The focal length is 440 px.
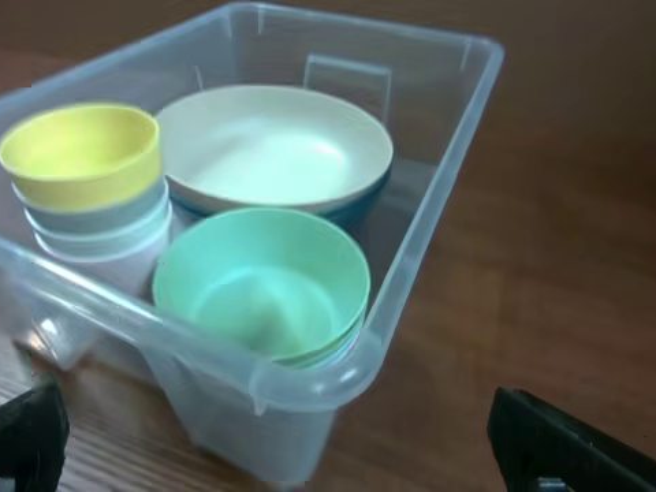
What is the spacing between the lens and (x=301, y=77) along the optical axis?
0.472 m

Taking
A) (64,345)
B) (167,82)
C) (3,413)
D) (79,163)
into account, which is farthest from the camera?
(167,82)

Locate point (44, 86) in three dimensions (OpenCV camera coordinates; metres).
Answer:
(-0.188, -0.106, 0.277)

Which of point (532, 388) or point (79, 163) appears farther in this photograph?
point (532, 388)

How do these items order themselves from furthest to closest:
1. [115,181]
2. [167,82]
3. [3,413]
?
[167,82]
[115,181]
[3,413]

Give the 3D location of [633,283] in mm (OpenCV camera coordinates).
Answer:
(244, 30, 376)

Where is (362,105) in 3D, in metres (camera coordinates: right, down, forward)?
(0.035, -0.147, 0.468)

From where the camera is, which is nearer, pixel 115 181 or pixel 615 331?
pixel 115 181

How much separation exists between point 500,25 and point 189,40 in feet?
1.144

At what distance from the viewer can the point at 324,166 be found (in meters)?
0.417

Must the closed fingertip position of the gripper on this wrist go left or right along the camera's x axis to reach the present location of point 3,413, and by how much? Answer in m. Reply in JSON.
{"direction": "left", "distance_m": 0.047}

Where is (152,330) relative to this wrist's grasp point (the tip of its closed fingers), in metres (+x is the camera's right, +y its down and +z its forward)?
(-0.050, -0.006, 0.049)

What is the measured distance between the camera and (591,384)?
300mm

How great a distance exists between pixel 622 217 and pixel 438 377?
28.1cm

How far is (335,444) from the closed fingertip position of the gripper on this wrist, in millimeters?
179

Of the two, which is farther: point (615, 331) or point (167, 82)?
point (167, 82)

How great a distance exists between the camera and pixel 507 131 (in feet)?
1.862

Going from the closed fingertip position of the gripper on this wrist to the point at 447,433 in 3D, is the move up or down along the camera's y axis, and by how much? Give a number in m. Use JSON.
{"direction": "down", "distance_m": 0.075}

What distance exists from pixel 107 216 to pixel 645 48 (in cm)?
56.7

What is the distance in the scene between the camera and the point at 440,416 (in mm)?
274

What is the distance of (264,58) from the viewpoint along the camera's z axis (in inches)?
18.47

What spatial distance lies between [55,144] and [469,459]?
287 mm

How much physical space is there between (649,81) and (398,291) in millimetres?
521

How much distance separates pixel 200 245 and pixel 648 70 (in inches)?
20.77

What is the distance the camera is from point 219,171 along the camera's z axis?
39.3cm

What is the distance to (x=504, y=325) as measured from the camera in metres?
0.331

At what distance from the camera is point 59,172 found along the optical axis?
229 mm
